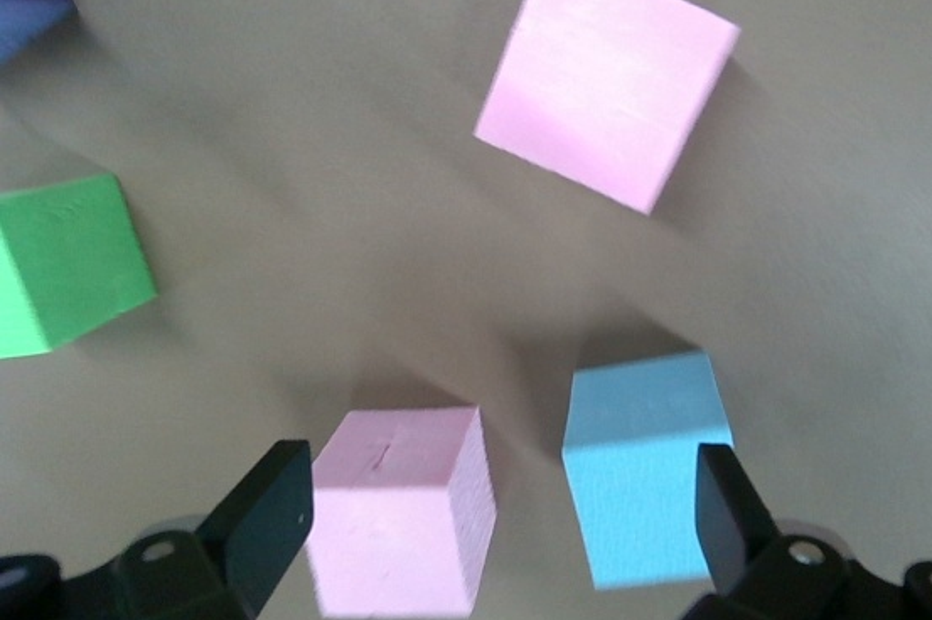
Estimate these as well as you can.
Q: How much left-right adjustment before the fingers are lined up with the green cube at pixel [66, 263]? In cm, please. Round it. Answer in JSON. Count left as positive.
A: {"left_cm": 18}
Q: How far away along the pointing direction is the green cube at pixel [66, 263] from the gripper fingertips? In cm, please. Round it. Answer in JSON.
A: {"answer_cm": 10}
